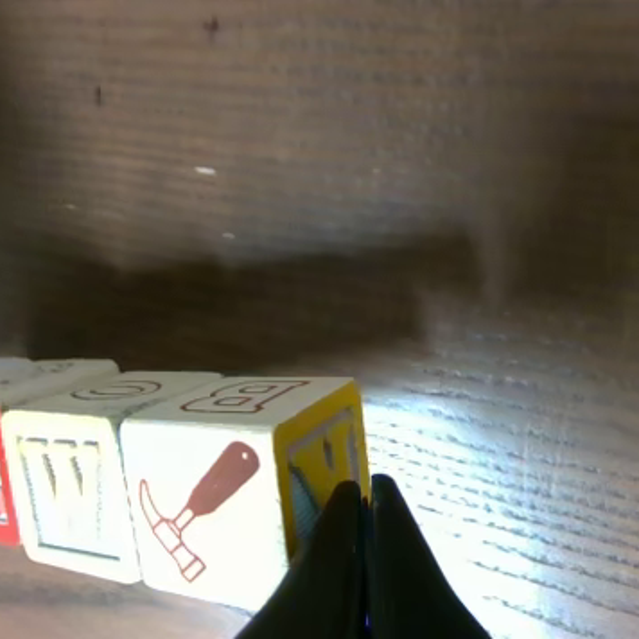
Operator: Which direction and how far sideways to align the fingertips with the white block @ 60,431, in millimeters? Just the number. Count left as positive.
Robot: 46
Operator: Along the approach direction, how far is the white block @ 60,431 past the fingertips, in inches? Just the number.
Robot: 0.2
